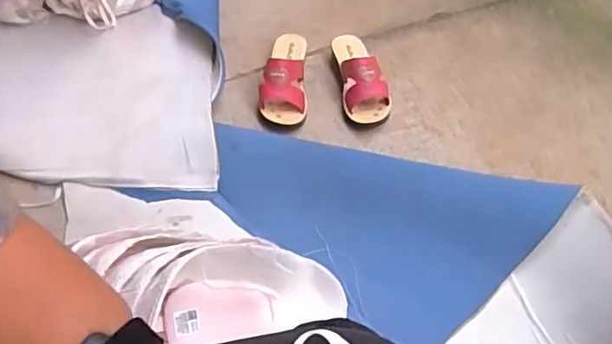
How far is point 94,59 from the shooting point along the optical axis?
107.8cm

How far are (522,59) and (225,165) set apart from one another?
0.649 meters

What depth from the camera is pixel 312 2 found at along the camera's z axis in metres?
1.232

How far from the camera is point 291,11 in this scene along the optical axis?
1218 millimetres

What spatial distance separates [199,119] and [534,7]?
81.8 cm

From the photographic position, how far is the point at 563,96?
109.5 centimetres

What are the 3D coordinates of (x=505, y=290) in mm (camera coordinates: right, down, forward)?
(296, 177, 843)

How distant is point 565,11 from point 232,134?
2.661 ft

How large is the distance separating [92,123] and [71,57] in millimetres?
208

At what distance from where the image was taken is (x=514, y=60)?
1160 millimetres

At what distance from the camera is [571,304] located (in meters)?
0.799

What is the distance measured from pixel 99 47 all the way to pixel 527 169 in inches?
32.56

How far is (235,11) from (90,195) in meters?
0.519

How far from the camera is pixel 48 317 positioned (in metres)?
0.263

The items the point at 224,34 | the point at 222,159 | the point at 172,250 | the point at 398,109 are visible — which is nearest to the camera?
the point at 172,250

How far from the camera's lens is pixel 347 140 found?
101.3 centimetres

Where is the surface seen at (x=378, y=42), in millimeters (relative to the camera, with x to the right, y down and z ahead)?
(151, -267, 1180)

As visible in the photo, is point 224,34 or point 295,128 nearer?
point 295,128

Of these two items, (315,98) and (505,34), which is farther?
(505,34)

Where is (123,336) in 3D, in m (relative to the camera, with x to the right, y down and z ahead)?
(-0.084, 0.076, 0.265)

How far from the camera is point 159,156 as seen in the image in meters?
0.945

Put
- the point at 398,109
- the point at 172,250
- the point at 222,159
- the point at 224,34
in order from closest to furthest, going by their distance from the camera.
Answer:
the point at 172,250
the point at 222,159
the point at 398,109
the point at 224,34

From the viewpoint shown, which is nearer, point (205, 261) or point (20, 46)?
point (205, 261)
